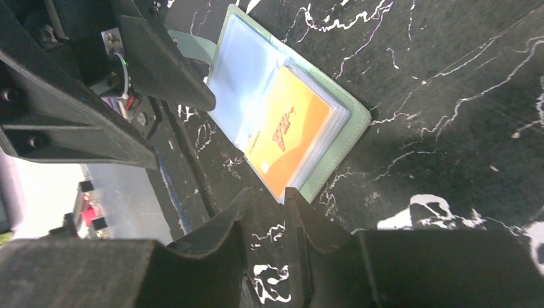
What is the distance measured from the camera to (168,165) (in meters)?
0.391

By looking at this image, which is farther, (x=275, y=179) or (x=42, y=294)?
(x=275, y=179)

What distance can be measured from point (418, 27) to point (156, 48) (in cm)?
17.0

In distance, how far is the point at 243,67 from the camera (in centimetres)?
23.0

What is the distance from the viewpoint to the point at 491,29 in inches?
4.92

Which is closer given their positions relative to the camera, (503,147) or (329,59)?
(503,147)

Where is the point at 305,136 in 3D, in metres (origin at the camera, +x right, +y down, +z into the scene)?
(0.023, -0.014, 0.189)

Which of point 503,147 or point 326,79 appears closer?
point 503,147

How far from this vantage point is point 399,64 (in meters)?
0.155

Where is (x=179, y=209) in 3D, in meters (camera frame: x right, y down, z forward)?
(-0.129, 0.073, 0.387)

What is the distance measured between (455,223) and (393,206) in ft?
0.111

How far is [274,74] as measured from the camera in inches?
8.30

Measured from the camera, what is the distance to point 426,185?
15.6cm

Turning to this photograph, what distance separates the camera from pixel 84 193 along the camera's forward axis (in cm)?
74.0

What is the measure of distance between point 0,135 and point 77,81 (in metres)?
0.053

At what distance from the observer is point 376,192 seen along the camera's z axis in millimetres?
178

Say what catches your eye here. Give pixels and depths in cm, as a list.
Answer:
- teal-green card holder [331, 158]: 18.6 cm
- orange-gold credit card [289, 138]: 20.2 cm

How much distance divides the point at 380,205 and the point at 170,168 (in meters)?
0.296
